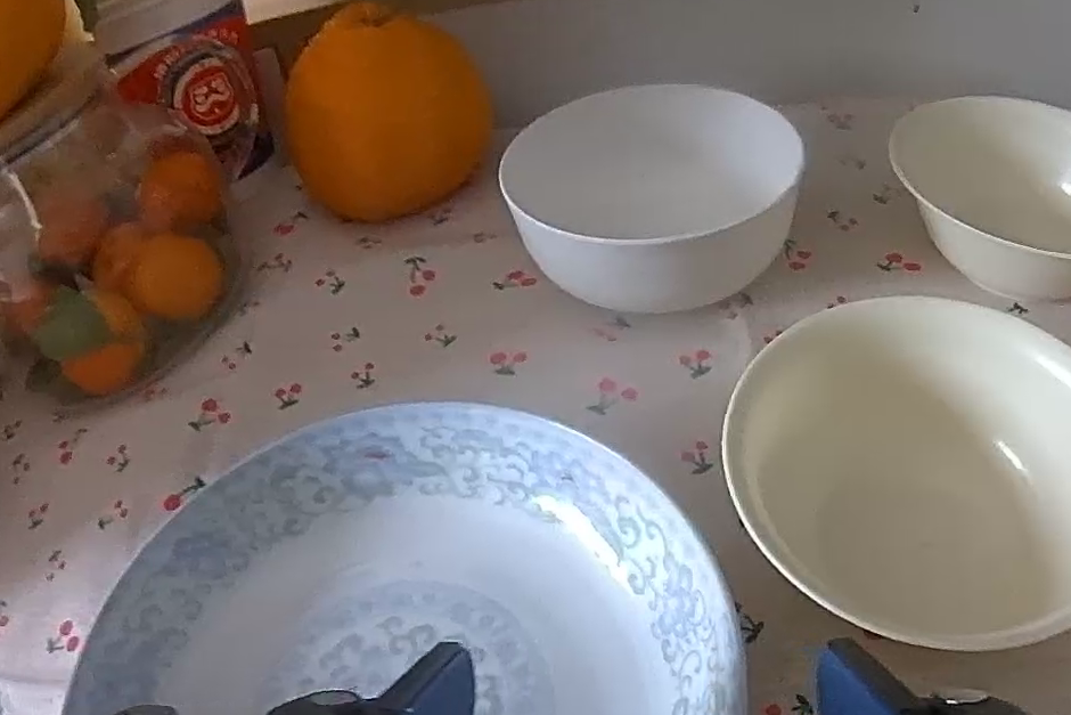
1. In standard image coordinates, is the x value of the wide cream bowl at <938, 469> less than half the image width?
No
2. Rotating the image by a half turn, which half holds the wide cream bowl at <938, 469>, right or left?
Left
